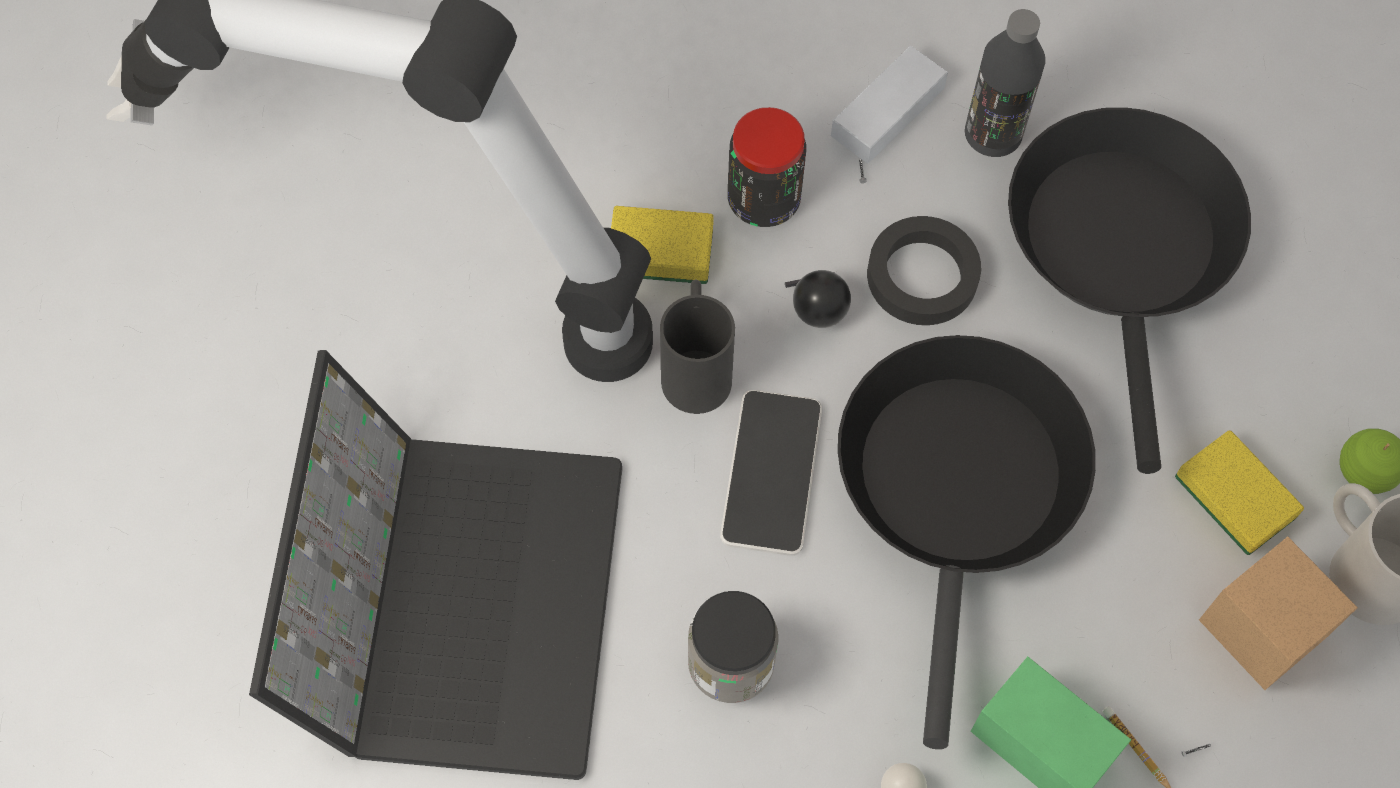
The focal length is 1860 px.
Camera-to-box at x=1276, y=612 range, in m? Reply in plain English. That's 1.62 m.
distance from camera to the sponge at x=670, y=241, in m? Reply in plain English. Somewhere near 1.83 m.
For this image, determine the depth of point x=1026, y=546. (Unit: m) Reply in plain English. Its depth is about 1.72 m.
How much distance separates the camera from the mug at x=1362, y=559, in m? Reply in plain English. That's 1.64 m.
